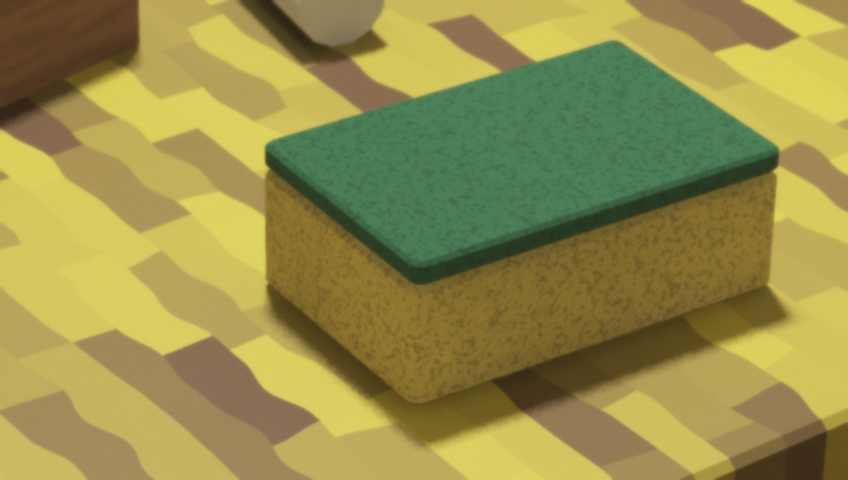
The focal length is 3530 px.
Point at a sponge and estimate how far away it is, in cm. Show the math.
Position in the image: (517, 218)
Edges: (280, 291), (776, 146)
Size in pixels = √((776 − 280)² + (291 − 146)²) = 517 px
Actual size ≈ 11.6 cm
Depth = focal length × actual size ÷ size in pixels = 3530 × 11.6 ÷ 517 = 79.2 cm
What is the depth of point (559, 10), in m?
0.930
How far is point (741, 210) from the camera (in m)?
0.791
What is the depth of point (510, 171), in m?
0.778
